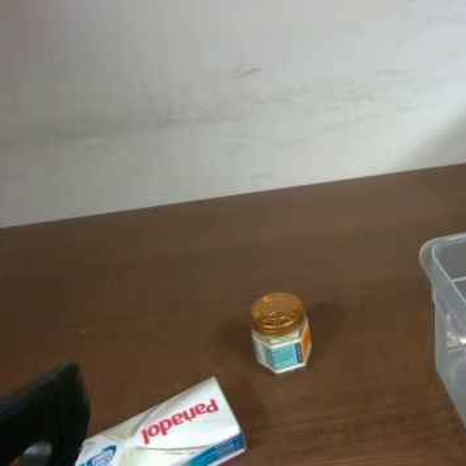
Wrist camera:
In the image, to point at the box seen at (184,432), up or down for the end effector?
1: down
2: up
1: down

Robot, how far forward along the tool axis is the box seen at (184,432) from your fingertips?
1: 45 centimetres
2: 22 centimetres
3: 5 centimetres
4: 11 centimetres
4: 11 centimetres

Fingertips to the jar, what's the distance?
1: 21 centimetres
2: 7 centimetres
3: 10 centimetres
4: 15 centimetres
1: 21 centimetres

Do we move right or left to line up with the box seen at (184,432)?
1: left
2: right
1: left

